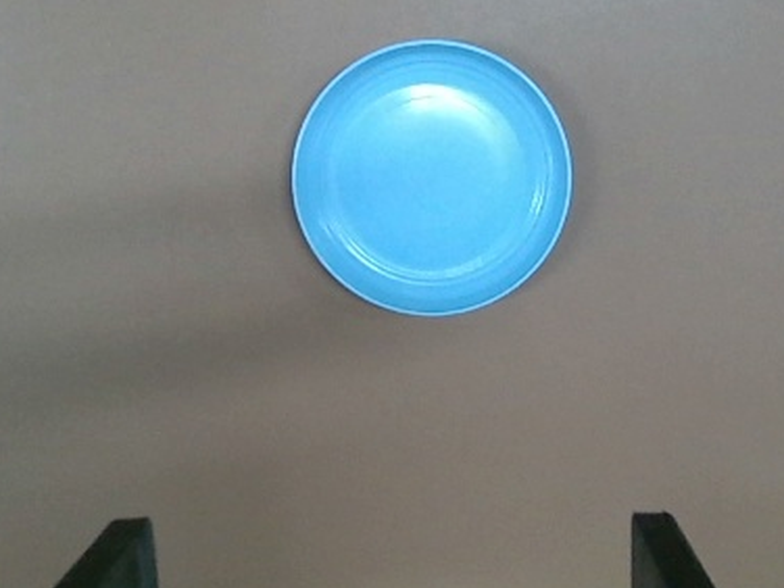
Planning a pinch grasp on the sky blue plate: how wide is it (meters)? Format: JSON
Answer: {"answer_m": 0.198}
